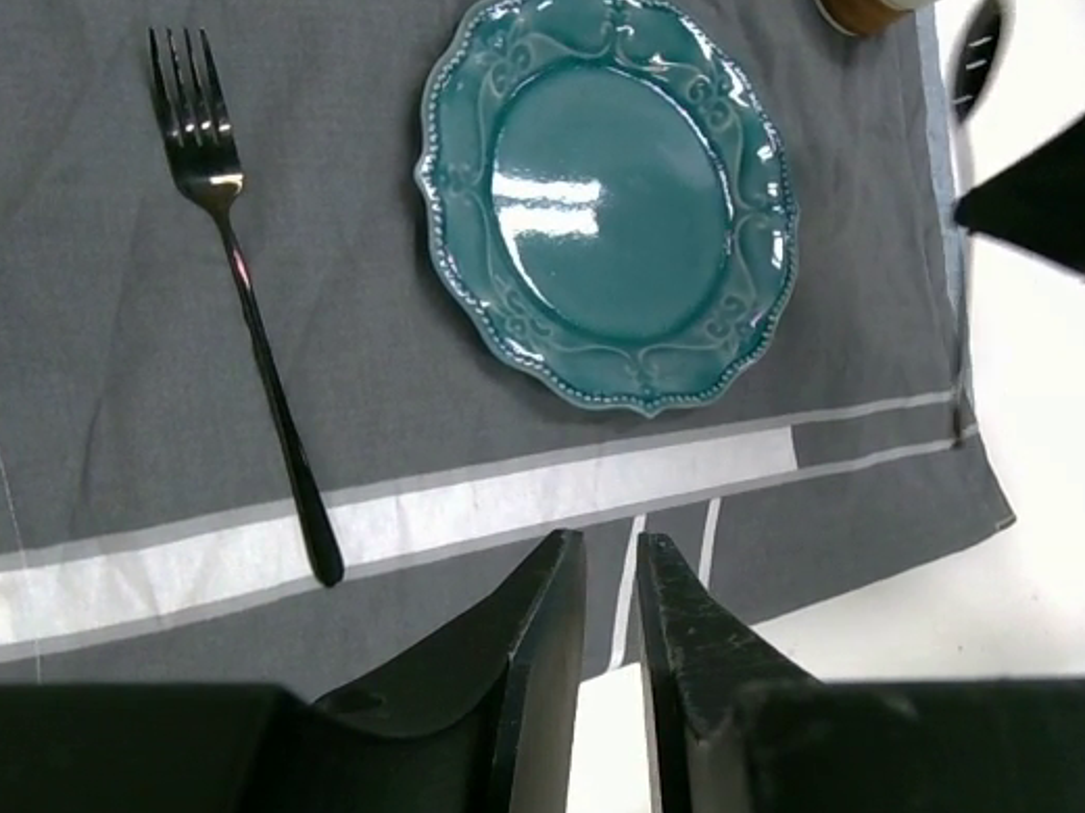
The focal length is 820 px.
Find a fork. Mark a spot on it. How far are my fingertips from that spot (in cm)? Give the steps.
Where the fingertips would meet: pixel (606, 546), depth ~ 14.9 cm
Fork: pixel (245, 301), depth ~ 30.9 cm
Ahead = object depth - fingertip depth = 30.9 - 14.9 = 16.0 cm
Right of the fingertips ~ -14.4 cm
Down from the fingertips ~ -7.6 cm
Straight-line distance = sqrt(ahead**2 + right**2 + down**2) = sqrt(16.0**2 + (-14.4)**2 + (-7.6)**2) = 22.8 cm
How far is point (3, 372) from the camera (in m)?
0.270
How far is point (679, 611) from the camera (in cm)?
10.2
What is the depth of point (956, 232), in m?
0.539
